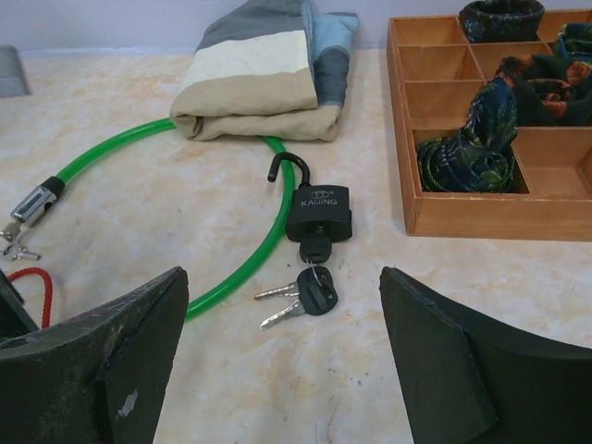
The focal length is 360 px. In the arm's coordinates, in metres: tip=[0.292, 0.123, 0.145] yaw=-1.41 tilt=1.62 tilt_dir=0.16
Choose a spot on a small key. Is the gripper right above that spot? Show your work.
Small key: pixel (313, 287)
Where the gripper would land: (311, 386)
Offset right in the picture ≈ 0.005 m
Offset up in the picture ≈ 0.069 m
Picture right, in the arm's axes = (cos(yaw), sin(yaw)) = (cos(-1.41), sin(-1.41)) = (0.160, -0.987)
Picture up, in the arm's axes = (-sin(yaw), cos(yaw)) = (0.987, 0.160)
Move = offset right × picture right + offset up × picture up = 0.005 × (0.160, -0.987) + 0.069 × (0.987, 0.160) = (0.069, 0.006) m
Goal = tip + move = (0.292, 0.123) + (0.069, 0.006) = (0.361, 0.129) m
Distance to move = √(0.069² + 0.006²) = 0.069 m
Lined up (within 0.02 m)? 0.069 ≥ 0.02, so no
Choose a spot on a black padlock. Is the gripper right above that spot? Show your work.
Black padlock: pixel (319, 215)
Where the gripper would land: (311, 386)
Offset right in the picture ≈ 0.014 m
Offset up in the picture ≈ 0.127 m
Picture right, in the arm's axes = (cos(yaw), sin(yaw)) = (cos(-1.41), sin(-1.41)) = (0.160, -0.987)
Picture up, in the arm's axes = (-sin(yaw), cos(yaw)) = (0.987, 0.160)
Move = offset right × picture right + offset up × picture up = 0.014 × (0.160, -0.987) + 0.127 × (0.987, 0.160) = (0.128, 0.007) m
Goal = tip + move = (0.292, 0.123) + (0.128, 0.007) = (0.420, 0.130) m
Distance to move = √(0.128² + 0.007²) = 0.128 m
Lined up (within 0.02 m)? 0.128 ≥ 0.02, so no
